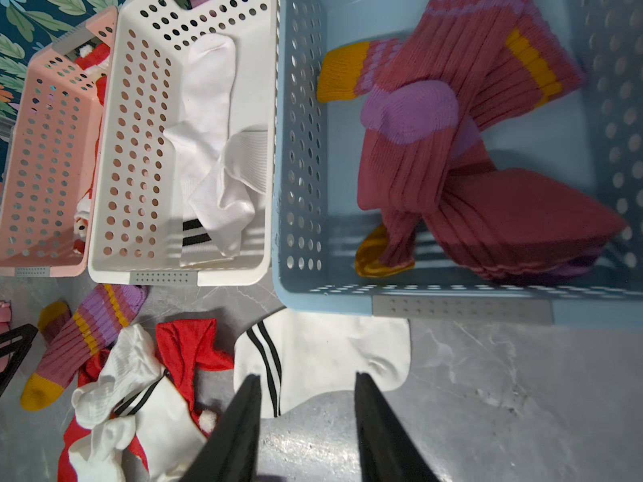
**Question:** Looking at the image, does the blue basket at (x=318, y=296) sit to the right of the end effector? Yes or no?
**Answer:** Yes

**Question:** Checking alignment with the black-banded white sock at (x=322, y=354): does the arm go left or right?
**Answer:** Compared with the jaws, the black-banded white sock at (x=322, y=354) is off to the right.

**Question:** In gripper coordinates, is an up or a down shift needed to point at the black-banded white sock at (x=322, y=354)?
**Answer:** For pointing at the black-banded white sock at (x=322, y=354), the required vertical shift in the gripper frame is down.

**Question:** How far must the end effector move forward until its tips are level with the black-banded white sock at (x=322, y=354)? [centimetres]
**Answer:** To be level with the black-banded white sock at (x=322, y=354), the gripper must still advance 11.0 centimetres.

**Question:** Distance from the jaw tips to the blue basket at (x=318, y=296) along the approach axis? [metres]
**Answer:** Projected onto the approach axis, the distance from the fingertips to the blue basket at (x=318, y=296) comes to 0.072 metres.

